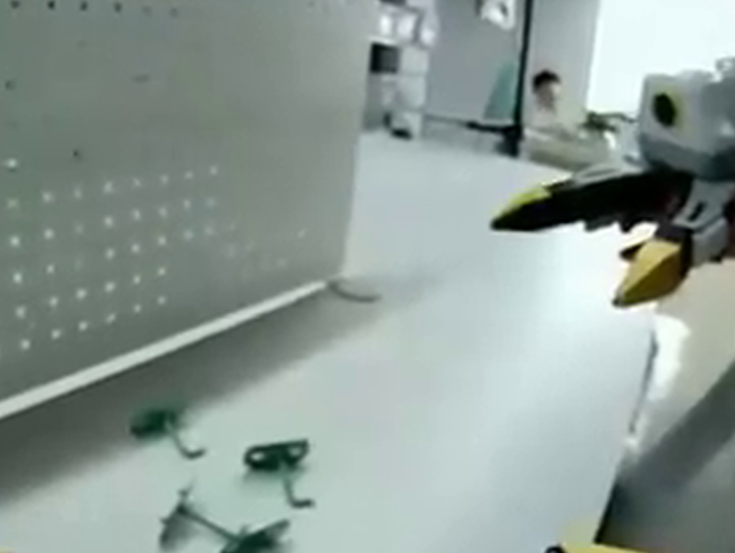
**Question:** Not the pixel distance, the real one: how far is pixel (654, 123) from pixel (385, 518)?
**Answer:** 30.9 cm

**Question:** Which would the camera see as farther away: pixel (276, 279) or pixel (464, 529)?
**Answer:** Pixel (276, 279)

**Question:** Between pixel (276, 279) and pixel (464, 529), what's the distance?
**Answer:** 33.3 cm

